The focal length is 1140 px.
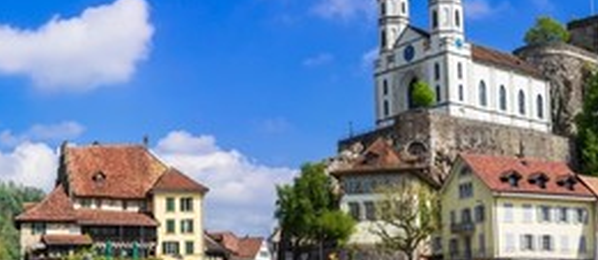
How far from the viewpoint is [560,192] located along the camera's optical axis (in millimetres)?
74912

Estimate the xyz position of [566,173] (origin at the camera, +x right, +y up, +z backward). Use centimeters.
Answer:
(1803, -299, -7837)

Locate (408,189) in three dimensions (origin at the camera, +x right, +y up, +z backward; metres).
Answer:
(7.41, -4.10, -78.34)

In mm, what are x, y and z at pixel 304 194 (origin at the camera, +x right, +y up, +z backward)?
(374, -4463, -78965)

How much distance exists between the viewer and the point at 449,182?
77355 millimetres

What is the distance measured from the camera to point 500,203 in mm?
72333

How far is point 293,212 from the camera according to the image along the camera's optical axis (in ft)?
258

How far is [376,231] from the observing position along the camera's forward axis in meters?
79.1

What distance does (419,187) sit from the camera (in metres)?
79.0

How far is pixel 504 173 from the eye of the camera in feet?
243

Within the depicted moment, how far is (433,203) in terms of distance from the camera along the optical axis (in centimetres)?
7791

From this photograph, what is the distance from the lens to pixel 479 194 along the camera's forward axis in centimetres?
7366

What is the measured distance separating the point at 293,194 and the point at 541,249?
17.3m
